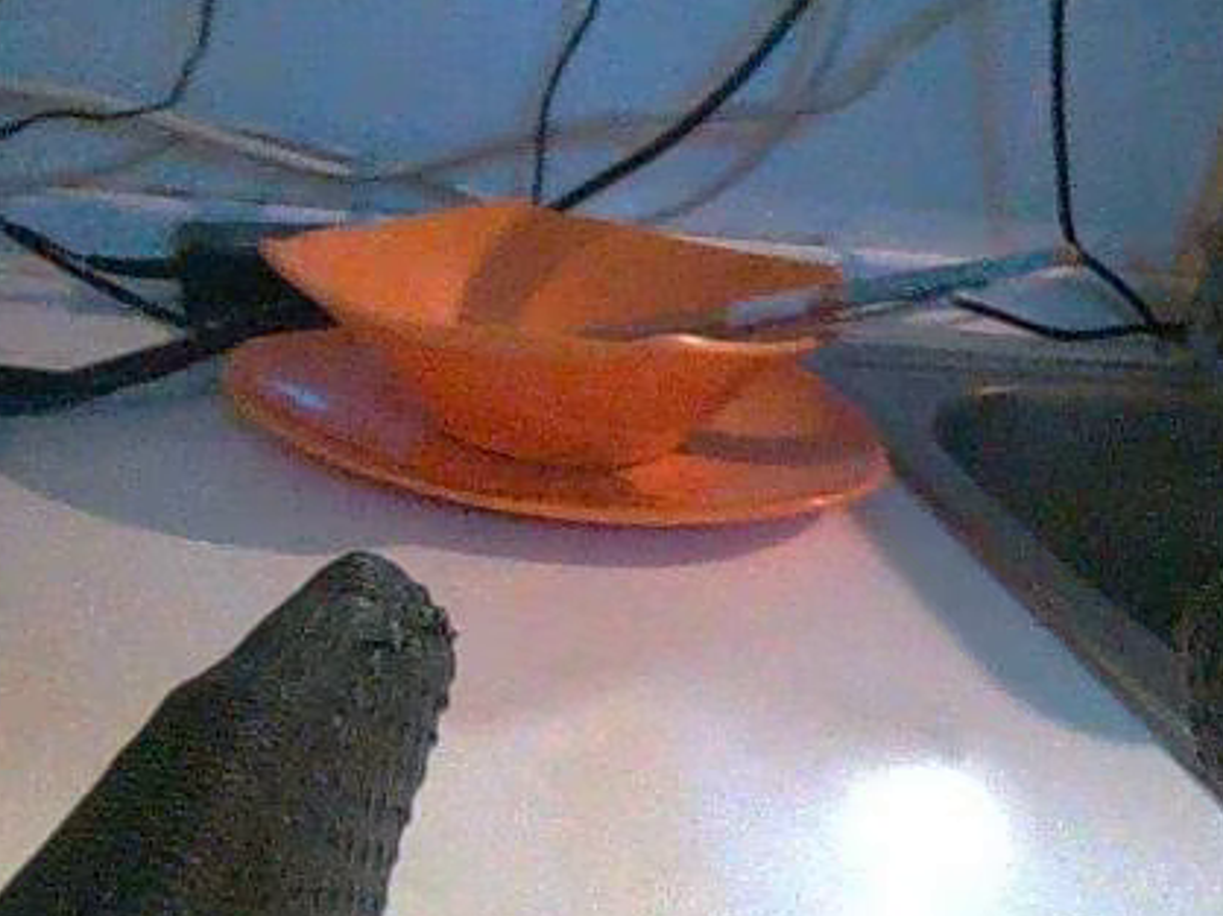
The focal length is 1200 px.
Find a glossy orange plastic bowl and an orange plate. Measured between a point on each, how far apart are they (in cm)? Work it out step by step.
Glossy orange plastic bowl: at (478, 299), depth ≈ 47.0 cm
Orange plate: at (791, 449), depth ≈ 44.8 cm
Gap across the image ≈ 13.6 cm
Depth gap = 47.0 - 44.8 = 2.2 cm
Distance = sqrt(gap across the image^2 + depth gap^2) = sqrt(13.6^2 + 2.2^2) = 13.8 cm
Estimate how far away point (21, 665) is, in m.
0.27
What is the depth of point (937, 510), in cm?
43.7
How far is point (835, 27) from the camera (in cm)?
57.7
